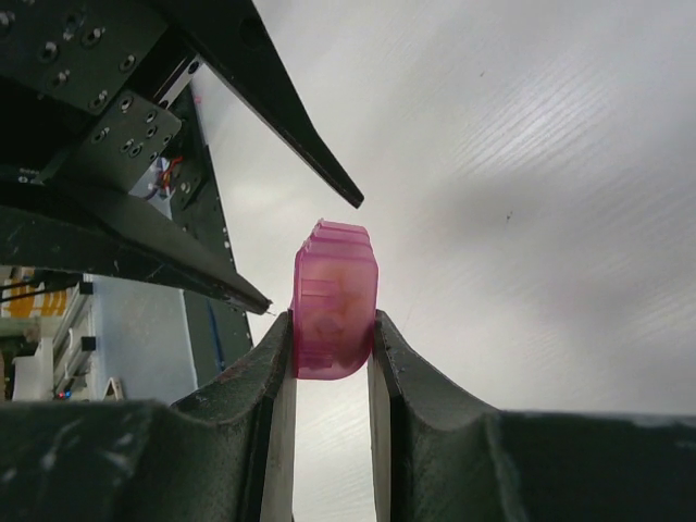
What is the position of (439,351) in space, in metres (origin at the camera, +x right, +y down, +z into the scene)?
(0.055, 0.052, 0.256)

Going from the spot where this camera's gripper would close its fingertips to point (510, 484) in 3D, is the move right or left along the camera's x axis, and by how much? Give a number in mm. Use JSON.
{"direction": "right", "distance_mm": 16}

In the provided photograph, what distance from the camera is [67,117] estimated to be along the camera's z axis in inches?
5.23

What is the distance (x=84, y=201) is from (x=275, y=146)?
0.950 feet

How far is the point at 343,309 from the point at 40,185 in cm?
9.5

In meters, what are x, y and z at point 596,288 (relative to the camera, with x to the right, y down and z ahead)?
(0.116, 0.011, 0.196)

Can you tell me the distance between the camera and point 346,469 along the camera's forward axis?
306 mm

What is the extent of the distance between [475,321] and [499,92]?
130 millimetres

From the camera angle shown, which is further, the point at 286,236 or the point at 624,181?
the point at 286,236

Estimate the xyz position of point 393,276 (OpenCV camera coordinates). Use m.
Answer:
(0.030, 0.008, 0.288)

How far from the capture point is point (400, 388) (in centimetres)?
8.4

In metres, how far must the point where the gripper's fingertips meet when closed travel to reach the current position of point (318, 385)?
0.201

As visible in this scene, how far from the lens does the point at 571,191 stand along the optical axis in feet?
0.682

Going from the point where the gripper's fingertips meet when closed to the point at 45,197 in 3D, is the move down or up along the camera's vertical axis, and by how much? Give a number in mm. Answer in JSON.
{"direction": "up", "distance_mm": 39}

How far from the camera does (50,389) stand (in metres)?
0.947

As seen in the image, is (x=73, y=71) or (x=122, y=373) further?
(x=122, y=373)

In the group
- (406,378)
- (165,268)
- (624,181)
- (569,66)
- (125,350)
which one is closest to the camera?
(406,378)

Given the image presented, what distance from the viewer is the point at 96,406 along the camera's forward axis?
35mm

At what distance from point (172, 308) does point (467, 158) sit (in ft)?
1.431

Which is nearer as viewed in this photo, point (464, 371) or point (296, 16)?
point (464, 371)

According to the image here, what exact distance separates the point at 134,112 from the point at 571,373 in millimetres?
216

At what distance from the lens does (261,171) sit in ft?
1.389

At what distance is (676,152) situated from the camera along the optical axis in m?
0.178

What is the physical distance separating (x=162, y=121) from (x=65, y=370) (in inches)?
35.80

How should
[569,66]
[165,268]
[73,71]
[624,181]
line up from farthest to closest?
[569,66] > [624,181] > [165,268] > [73,71]

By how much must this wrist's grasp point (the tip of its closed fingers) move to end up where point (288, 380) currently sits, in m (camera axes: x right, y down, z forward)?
(-0.011, 0.008, -0.047)

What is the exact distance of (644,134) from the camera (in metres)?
0.187
